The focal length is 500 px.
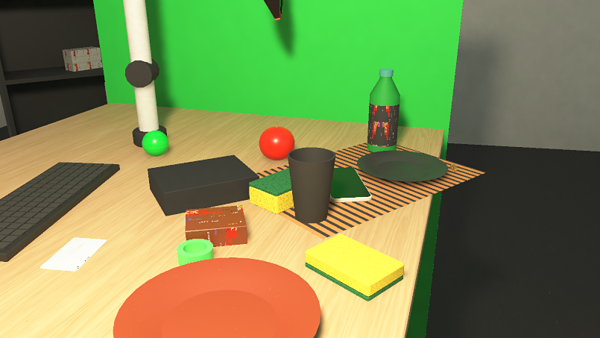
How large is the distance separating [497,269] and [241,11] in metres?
1.706

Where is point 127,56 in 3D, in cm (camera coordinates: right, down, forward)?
(-52.0, -33.8, 149.6)

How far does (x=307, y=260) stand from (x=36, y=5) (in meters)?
1.909

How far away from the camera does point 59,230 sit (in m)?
0.769

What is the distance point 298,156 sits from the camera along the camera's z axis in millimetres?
805

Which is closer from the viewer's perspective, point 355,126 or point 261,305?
point 261,305

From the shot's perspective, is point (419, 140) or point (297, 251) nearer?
point (297, 251)

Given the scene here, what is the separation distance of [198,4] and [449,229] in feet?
6.176

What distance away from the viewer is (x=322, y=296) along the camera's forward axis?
1.995 feet

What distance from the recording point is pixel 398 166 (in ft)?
3.350

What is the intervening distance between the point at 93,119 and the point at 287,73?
554mm

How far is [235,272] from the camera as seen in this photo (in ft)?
2.078

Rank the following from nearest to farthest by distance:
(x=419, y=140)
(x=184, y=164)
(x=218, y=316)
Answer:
(x=218, y=316) → (x=184, y=164) → (x=419, y=140)

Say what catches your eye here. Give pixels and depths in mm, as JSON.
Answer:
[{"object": "ball", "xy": [155, 143], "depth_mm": 1058}, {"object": "plate", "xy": [218, 315], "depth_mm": 567}, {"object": "keyboard", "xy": [29, 210], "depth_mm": 798}, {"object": "cup", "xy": [311, 182], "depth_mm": 757}]

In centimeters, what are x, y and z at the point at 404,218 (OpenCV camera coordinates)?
(16.8, 8.1, 80.6)

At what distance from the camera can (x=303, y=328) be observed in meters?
0.527

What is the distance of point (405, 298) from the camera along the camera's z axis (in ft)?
1.987

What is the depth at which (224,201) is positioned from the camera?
85.5 cm
